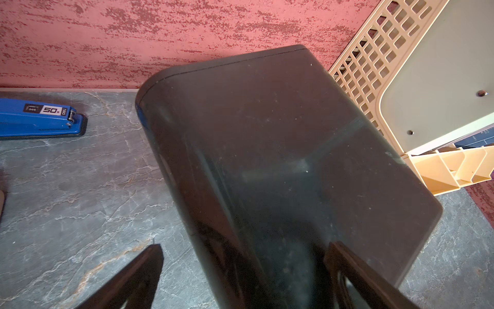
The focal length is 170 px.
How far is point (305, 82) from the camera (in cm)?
17.4
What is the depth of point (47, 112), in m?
0.233
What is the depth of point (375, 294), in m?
0.062
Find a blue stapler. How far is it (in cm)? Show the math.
Position in the image: (45, 120)
Endpoints: (43, 103), (43, 138)
Apparent size = 138 − 103 = 35 px
Real size ≈ 5.0 cm
Depth = focal length × real size / apparent size = 170 × 5.0 / 35 = 24.3 cm
